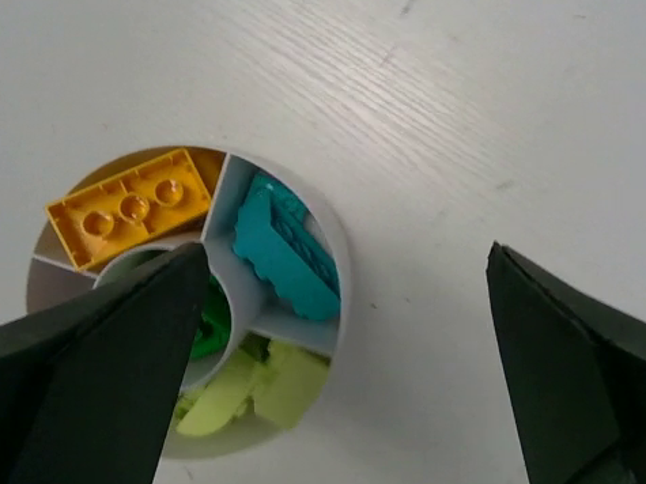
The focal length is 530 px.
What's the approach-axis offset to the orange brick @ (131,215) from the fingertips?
6.0 cm
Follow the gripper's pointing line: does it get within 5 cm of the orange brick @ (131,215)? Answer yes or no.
No
